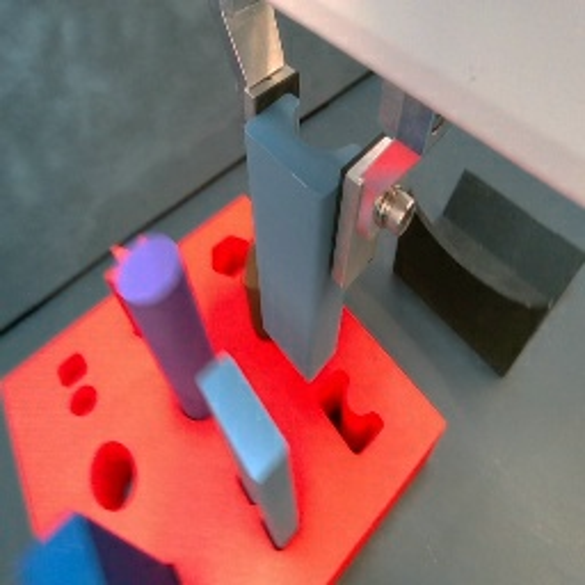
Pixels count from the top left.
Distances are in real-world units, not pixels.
range the spot at (149, 385) to the spot at (524, 371) = 30.0 cm
range the spot at (291, 561) to the spot at (343, 90) = 45.4 cm
range the spot at (314, 380) to the spot at (218, 364) = 11.4 cm
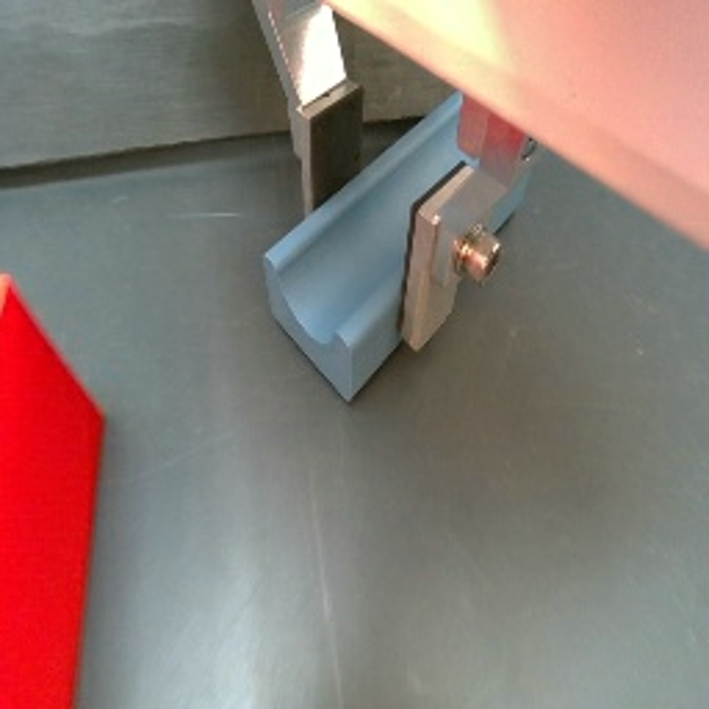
range the spot at (358, 29) to the spot at (569, 347) = 12.9 cm
range the spot at (37, 491) to the spot at (483, 211) = 11.5 cm
range the spot at (355, 530) to the spot at (137, 278) = 10.8 cm
